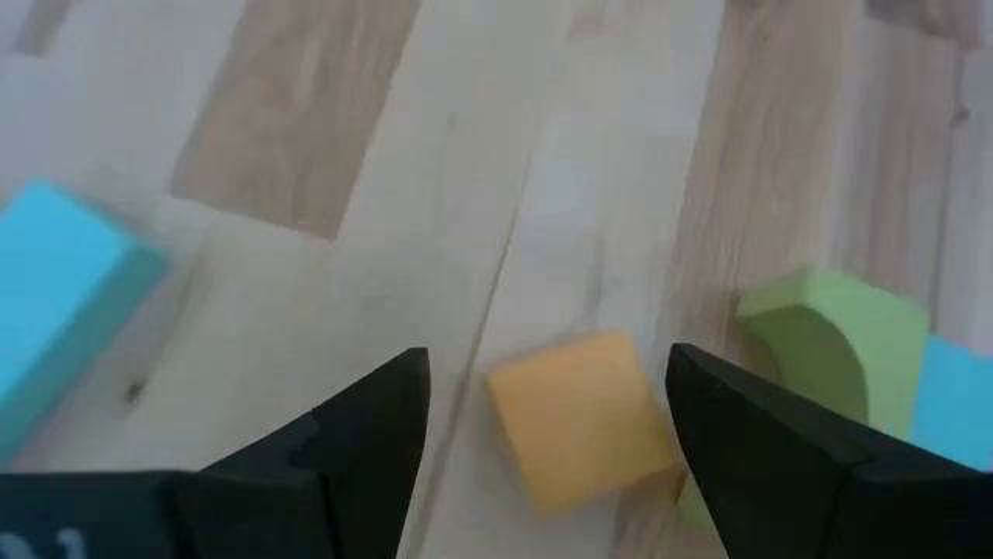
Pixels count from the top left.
To come in line with the gripper, should the light blue block at pixel (954, 395) be moved right or left in this photo?
Left.
In the frame, are the gripper jaws left or right of the light green arch block at pixel (832, 350)?
Left.
The light green arch block at pixel (832, 350): which way does the orange block at pixel (582, 420) have to move to get there, right or left?
Right.
